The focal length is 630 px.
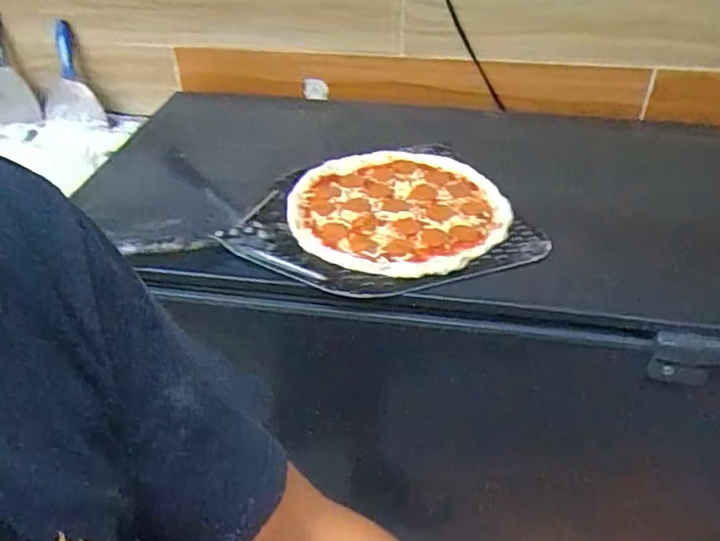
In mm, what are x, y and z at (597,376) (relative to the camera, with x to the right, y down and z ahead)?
(333, 148, 880)

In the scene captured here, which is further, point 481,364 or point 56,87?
point 56,87

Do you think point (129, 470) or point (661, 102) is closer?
point (129, 470)

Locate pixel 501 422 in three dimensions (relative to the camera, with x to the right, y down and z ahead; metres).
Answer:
(0.229, 0.245, 1.015)

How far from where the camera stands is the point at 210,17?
4.137 feet

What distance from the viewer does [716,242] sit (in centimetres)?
122.2

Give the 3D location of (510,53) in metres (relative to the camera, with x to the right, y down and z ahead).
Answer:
(0.325, -0.468, 1.355)

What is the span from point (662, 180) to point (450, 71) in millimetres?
458

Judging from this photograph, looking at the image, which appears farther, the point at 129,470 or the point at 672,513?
the point at 672,513

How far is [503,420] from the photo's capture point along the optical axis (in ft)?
3.32

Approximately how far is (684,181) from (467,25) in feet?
1.76

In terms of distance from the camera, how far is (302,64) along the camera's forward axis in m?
1.32

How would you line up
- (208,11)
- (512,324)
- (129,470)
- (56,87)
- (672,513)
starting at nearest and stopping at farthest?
(129,470), (512,324), (672,513), (208,11), (56,87)

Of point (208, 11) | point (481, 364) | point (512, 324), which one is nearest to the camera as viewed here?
point (512, 324)

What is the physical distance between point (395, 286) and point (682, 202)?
718mm

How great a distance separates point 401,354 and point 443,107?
0.61 meters

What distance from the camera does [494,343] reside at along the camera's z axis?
2.744 feet

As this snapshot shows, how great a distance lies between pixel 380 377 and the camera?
964mm

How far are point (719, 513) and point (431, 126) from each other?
88.1cm

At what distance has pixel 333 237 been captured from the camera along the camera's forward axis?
866 millimetres

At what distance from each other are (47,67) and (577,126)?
3.694 feet

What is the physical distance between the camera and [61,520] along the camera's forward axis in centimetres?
24.0

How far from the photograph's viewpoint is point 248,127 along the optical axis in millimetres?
1299
